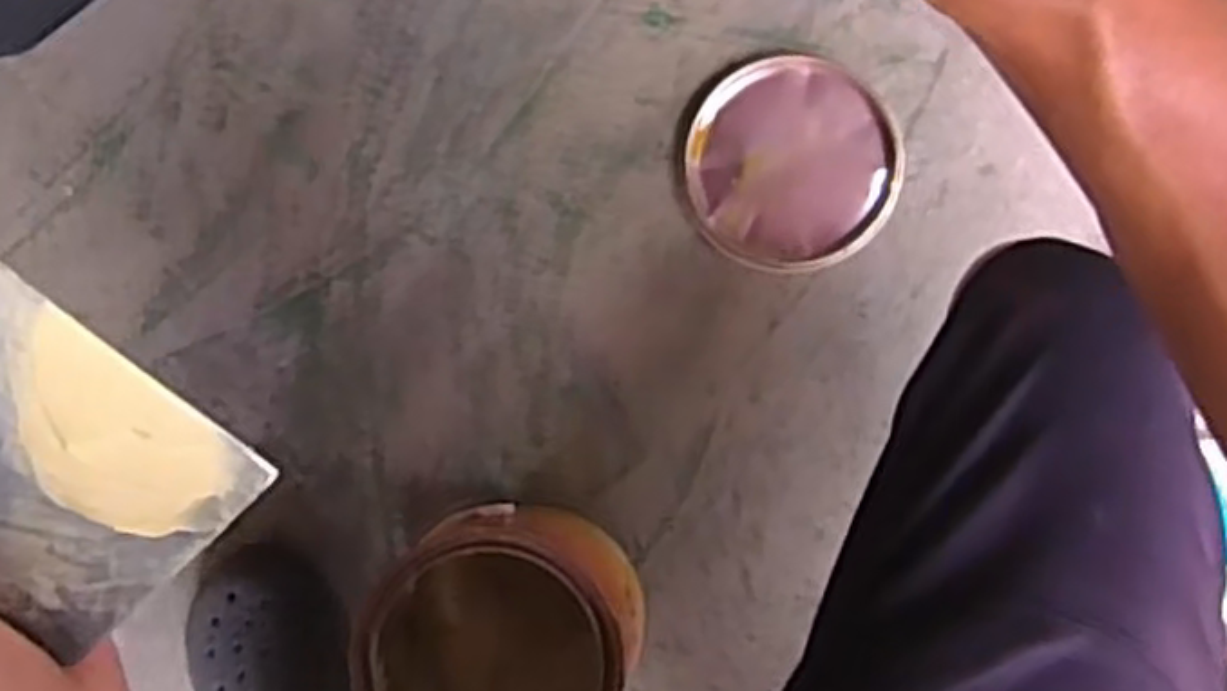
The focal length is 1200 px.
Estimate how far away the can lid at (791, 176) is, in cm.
83.7
